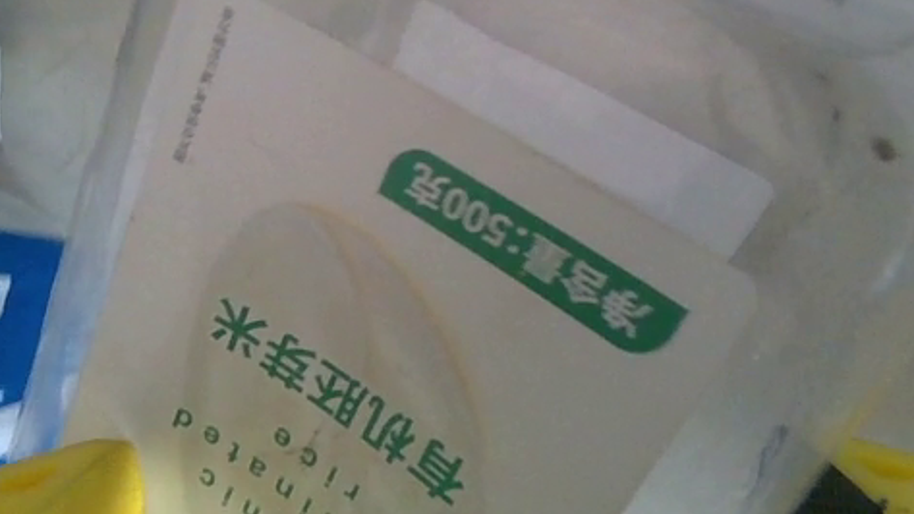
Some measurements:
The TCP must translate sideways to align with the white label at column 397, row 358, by 0.2 in left.
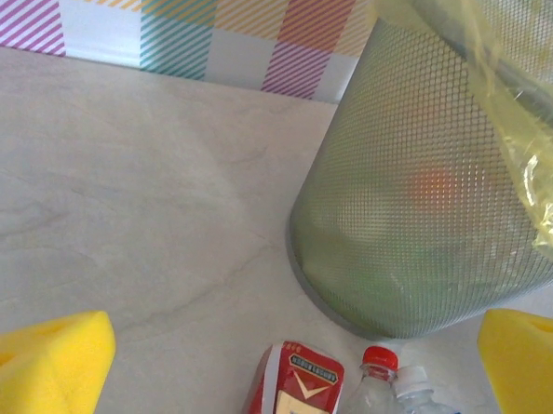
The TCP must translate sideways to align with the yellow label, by 0.2 in left.
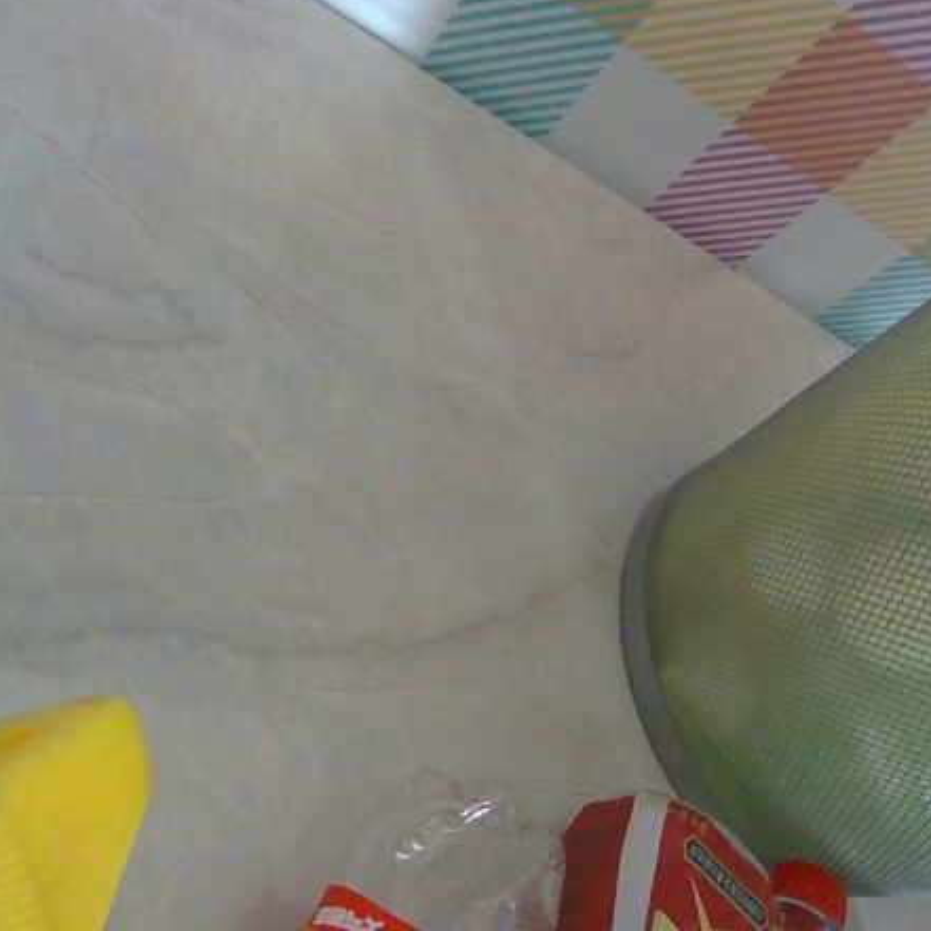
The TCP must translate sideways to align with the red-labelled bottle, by 3.9 in right.
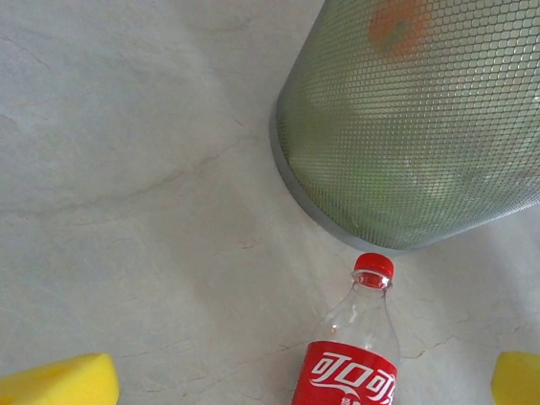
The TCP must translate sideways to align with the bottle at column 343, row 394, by 0.9 in right.
